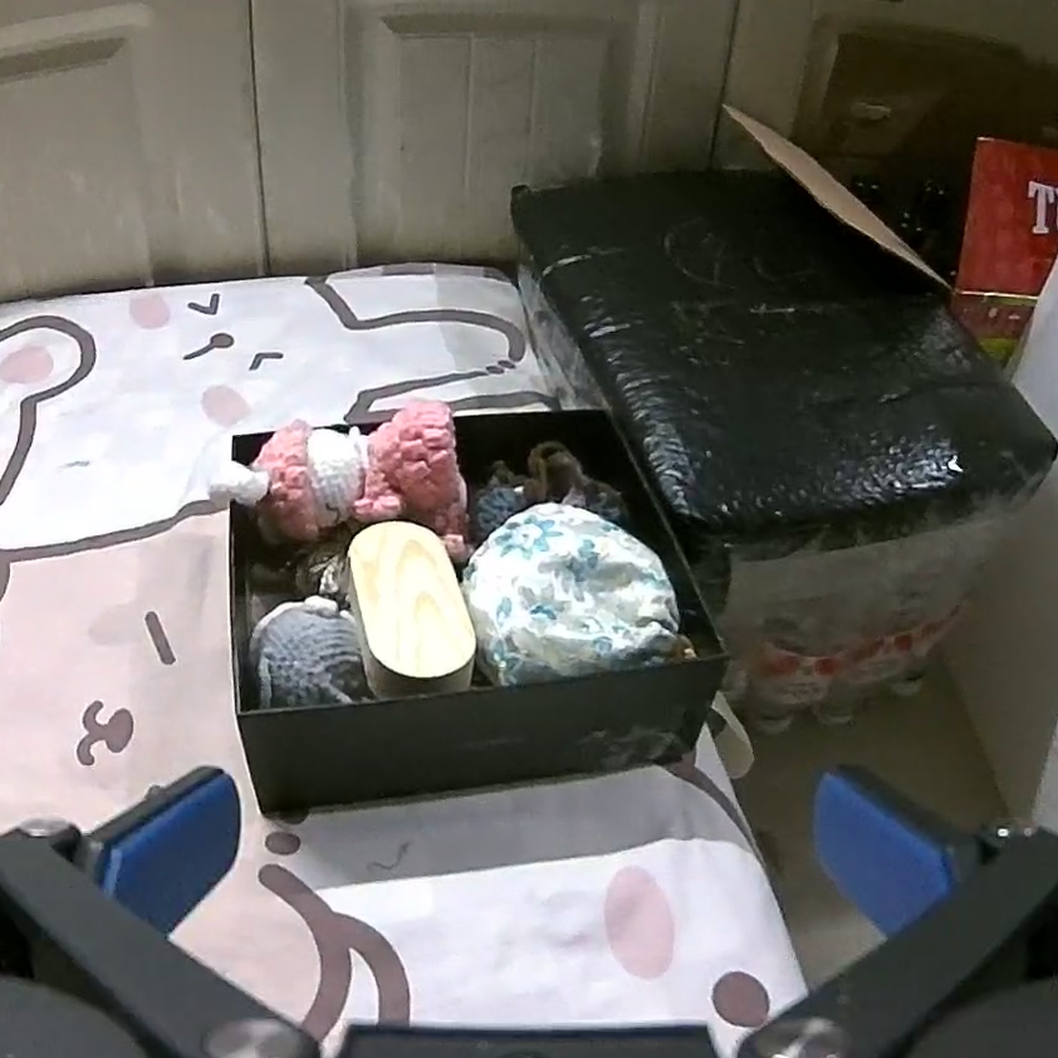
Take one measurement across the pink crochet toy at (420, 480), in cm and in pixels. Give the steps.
Actual size ~ 4.7 cm
Edges: (363, 480), (463, 480)
Size in the image = 463 - 363 = 100 px
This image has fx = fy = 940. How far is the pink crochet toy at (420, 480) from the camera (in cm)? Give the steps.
Distance = focal length * actual size / size in the image = 940 * 4.7 / 100 = 44.2 cm
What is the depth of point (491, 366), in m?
0.631
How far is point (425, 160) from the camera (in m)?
0.653
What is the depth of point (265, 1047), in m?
0.055
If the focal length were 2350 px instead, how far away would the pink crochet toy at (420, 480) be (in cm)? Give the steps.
Distance = focal length * actual size / size in the image = 2350 * 4.7 / 100 = 110.5 cm
